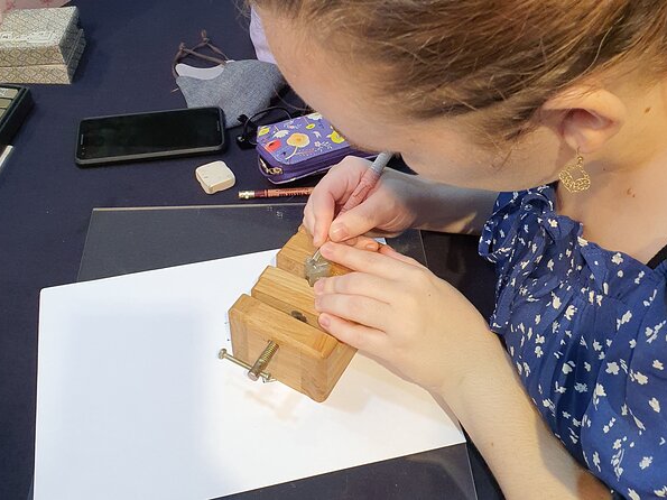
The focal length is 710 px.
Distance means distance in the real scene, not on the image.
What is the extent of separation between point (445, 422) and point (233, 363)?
7.6 inches

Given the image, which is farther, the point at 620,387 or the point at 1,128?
the point at 1,128

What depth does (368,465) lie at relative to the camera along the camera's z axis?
58 centimetres

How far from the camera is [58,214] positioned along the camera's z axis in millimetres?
772

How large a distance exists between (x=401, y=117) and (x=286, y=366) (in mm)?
257

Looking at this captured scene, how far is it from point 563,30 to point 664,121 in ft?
0.55

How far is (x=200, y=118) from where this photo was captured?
853 mm

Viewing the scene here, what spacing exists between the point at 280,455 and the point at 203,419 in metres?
0.07

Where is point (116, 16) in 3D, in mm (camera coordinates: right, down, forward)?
(-312, -336, 1024)

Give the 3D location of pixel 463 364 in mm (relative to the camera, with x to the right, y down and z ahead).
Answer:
(108, 95, 592)

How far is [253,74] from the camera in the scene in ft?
2.91

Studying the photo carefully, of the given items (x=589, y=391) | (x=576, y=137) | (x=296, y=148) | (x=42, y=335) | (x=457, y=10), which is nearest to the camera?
(x=457, y=10)

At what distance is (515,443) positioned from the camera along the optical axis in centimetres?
57

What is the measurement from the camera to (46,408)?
0.61 m

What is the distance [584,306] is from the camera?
56 cm

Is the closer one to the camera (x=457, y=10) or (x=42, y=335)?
(x=457, y=10)

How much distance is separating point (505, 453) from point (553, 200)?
241 millimetres

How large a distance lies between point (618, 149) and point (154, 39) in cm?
69

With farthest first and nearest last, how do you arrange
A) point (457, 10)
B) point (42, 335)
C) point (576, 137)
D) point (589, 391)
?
point (42, 335), point (589, 391), point (576, 137), point (457, 10)

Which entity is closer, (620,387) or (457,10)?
(457,10)

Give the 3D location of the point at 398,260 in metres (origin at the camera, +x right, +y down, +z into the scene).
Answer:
(0.06, 0.01, 0.62)

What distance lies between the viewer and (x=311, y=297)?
0.60m

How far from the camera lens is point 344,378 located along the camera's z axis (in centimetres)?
64
